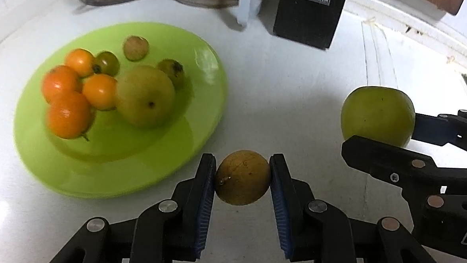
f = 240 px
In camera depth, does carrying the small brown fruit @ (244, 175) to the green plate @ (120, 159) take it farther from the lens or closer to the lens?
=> farther
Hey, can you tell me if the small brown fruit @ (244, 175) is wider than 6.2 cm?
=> no
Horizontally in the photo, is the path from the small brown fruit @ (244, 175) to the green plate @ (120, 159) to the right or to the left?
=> left
